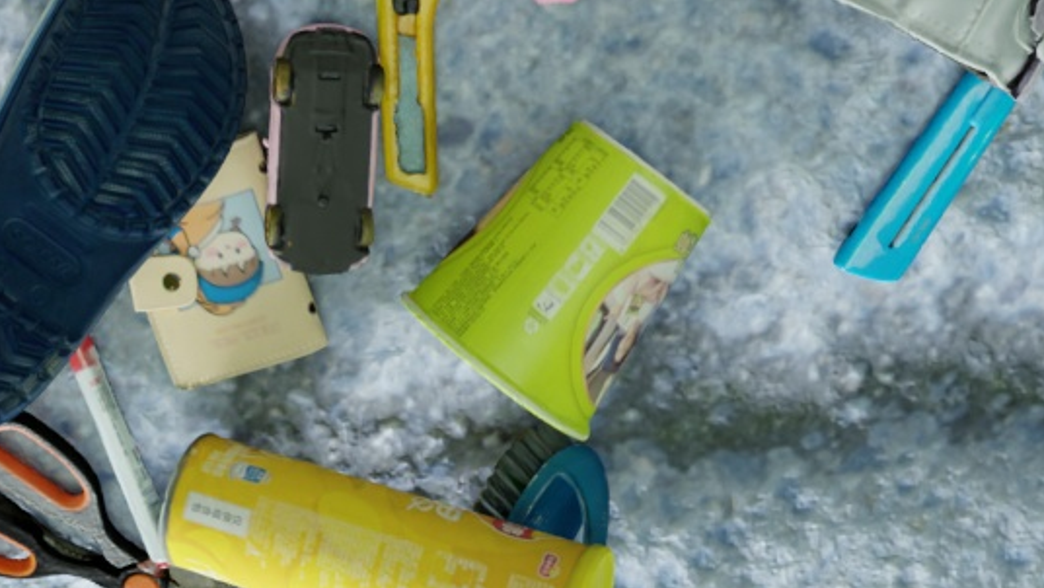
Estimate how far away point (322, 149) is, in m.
0.847
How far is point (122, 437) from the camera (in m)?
0.898
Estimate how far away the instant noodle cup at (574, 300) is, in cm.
84.9
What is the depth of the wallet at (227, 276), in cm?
89.1
